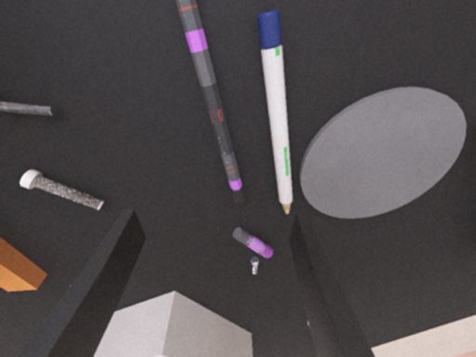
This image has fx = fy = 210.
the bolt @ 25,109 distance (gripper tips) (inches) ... 4.6
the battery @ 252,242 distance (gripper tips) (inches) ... 3.5
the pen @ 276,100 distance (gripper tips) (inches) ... 2.8
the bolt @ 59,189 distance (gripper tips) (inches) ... 4.7
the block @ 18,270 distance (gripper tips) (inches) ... 8.9
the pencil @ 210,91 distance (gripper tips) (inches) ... 2.7
